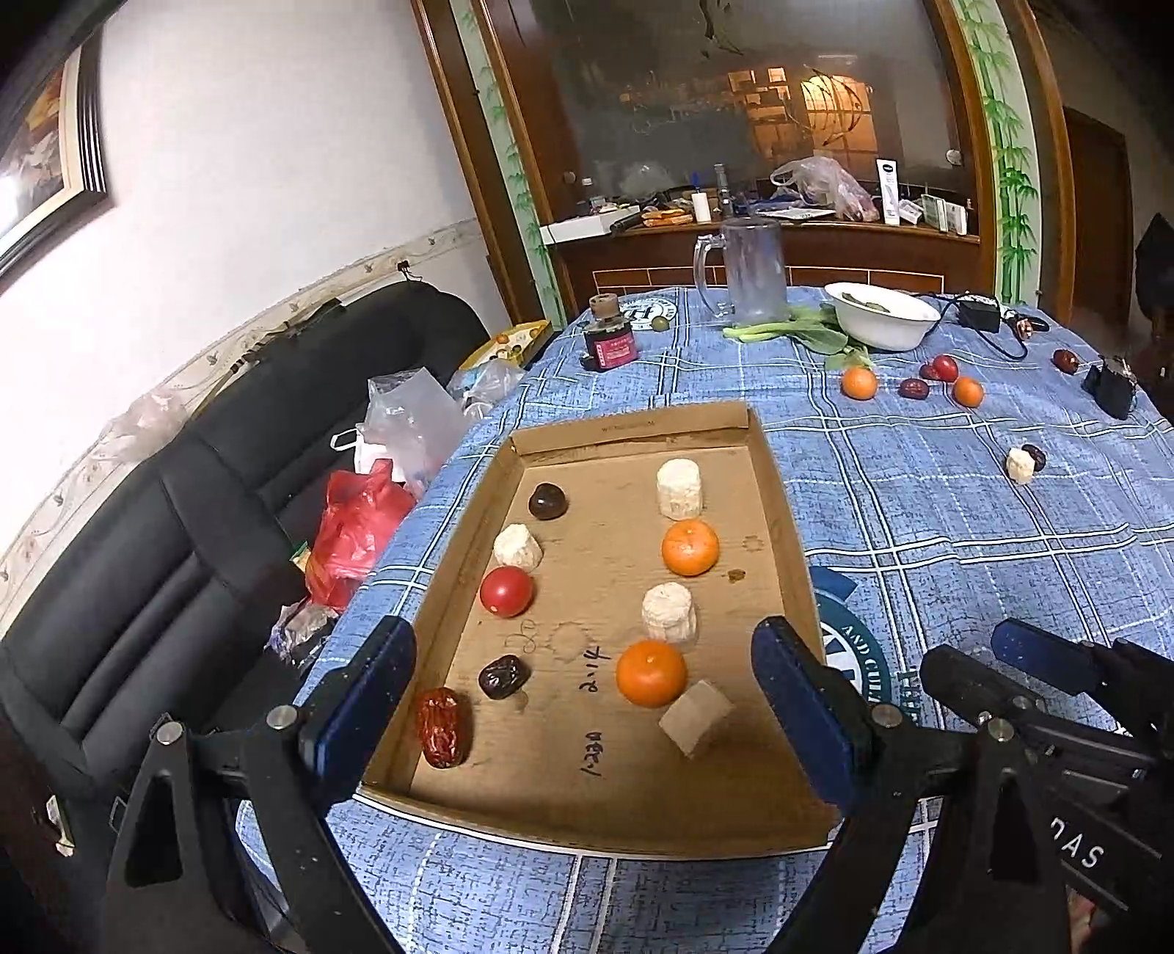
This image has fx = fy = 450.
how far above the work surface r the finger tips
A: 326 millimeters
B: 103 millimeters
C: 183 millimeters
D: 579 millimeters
B
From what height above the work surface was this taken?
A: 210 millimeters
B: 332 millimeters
A
